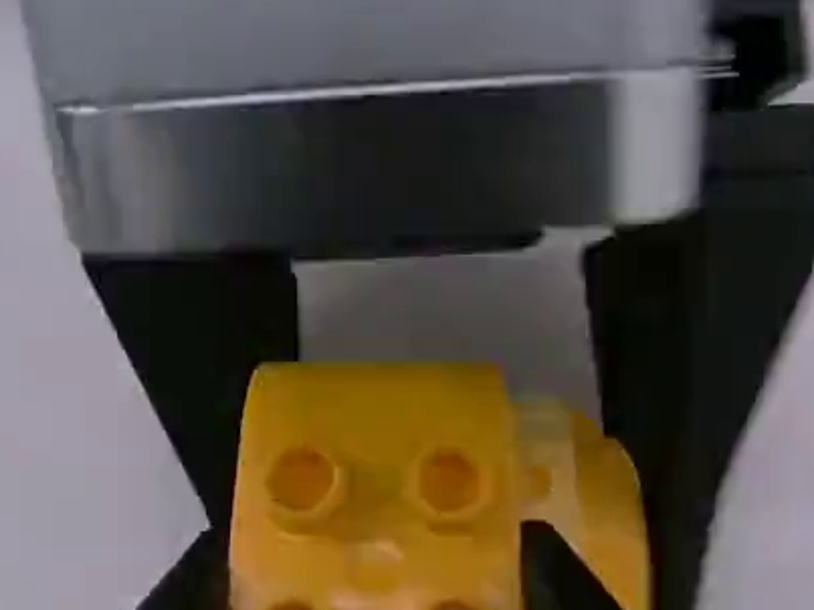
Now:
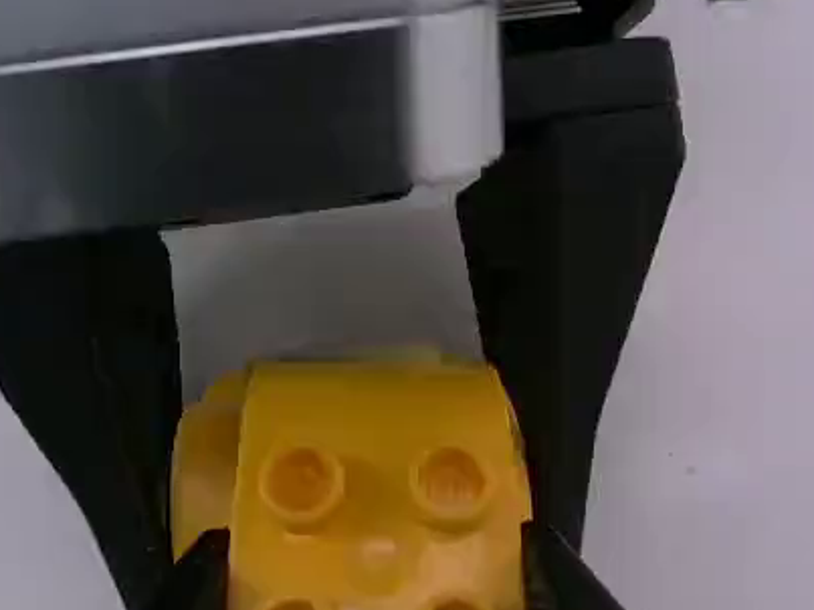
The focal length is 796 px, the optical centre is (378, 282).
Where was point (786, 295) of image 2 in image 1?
out of view
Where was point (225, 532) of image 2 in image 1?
on the gripper
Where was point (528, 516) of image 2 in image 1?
on the gripper
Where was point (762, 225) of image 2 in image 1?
out of view
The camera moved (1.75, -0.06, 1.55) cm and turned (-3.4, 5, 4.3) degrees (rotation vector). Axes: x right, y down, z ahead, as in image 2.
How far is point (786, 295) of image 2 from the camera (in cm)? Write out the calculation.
Same point in image 1: out of view, so can't triangulate
Depth by eye ≈ 17.6 cm
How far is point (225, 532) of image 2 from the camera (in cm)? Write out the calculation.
Same point in image 1: it moves with the camera, so can't triangulate
Depth by eye ≈ 8.9 cm
